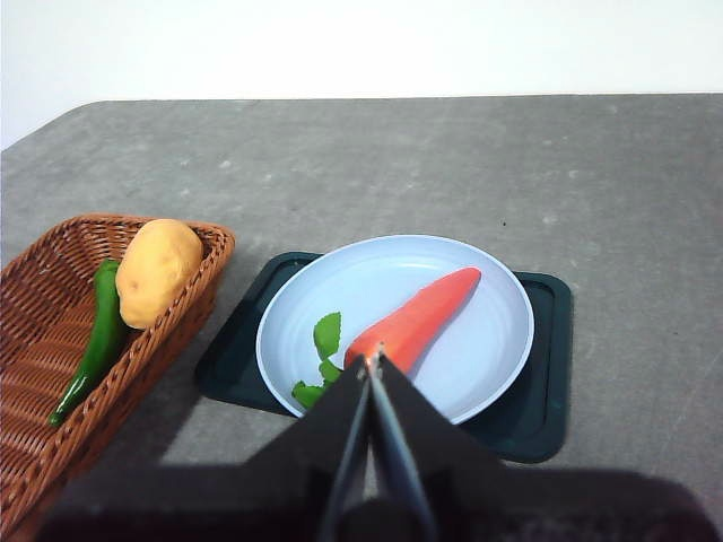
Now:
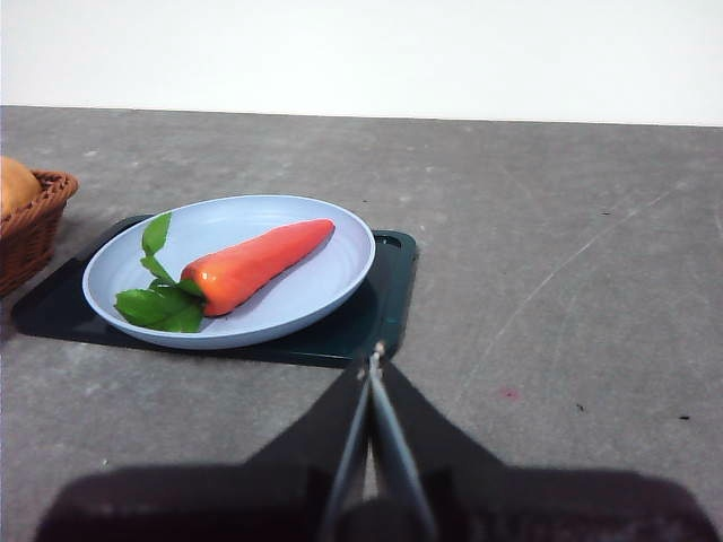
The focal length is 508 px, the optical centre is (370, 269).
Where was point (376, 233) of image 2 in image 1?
[524, 277]
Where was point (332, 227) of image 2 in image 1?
[478, 276]
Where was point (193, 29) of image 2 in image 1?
[309, 16]
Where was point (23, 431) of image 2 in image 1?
hidden
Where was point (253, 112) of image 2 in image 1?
[371, 96]
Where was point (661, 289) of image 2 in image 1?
out of view
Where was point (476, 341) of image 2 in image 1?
[650, 432]
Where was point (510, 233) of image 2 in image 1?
[677, 272]
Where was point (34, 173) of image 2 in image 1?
[194, 229]
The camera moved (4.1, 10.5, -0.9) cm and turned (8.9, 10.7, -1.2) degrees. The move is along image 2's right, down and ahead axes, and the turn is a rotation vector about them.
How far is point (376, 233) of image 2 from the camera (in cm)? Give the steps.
In image 1: (524, 277)
Lens distortion: small
Without the rotation = (524, 277) rotated by (-8.9, -10.7, 1.2) degrees = (425, 357)
Parallax in y = 357 − 233 = 124 px
Pixels from centre = 357 − 269 = 88 px
Depth = (focal length × move down − pixels from centre × move ahead) / parallax = (508 × 10.5 − 88 × (-0.9)) / 124 = (5334 − (-79.2)) / 124 = 5413.2 / 124 = 43.7 cm
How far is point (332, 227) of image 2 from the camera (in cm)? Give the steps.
In image 1: (478, 276)
Lens distortion: small
Without the rotation = (478, 276) rotated by (-8.9, -10.7, 1.2) degrees = (381, 356)
Parallax in y = 356 − 227 = 129 px
Pixels from centre = 356 − 269 = 87 px
Depth = (focal length × move down − pixels from centre × move ahead) / parallax = (508 × 10.5 − 87 × (-0.9)) / 129 = (5334 − (-78.3)) / 129 = 5412.3 / 129 = 42.0 cm
